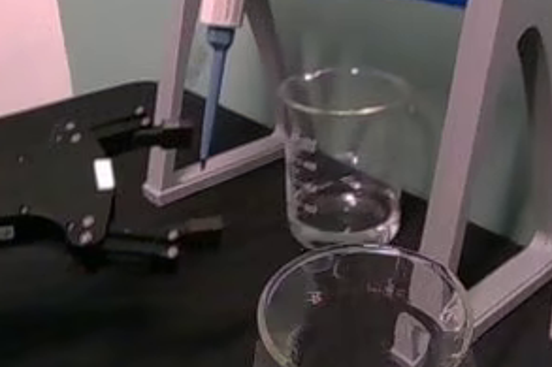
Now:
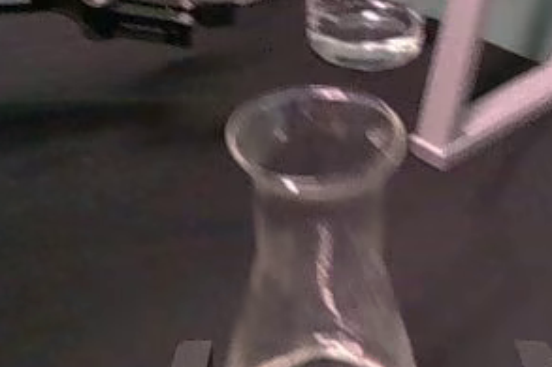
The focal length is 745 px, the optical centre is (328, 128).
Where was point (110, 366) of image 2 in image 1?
out of view
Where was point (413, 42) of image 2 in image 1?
[390, 224]
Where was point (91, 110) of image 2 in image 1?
[72, 316]
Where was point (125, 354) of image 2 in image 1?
out of view
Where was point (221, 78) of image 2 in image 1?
[202, 273]
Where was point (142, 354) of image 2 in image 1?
out of view
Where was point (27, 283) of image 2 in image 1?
out of view
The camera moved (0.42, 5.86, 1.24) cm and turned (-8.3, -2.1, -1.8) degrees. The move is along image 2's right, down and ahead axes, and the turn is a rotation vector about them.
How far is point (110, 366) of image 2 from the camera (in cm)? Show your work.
Match in image 1: out of view, so can't triangulate
Depth by eye ~ 30.8 cm
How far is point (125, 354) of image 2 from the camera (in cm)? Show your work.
Match in image 1: out of view, so can't triangulate
Depth by eye ~ 31.3 cm
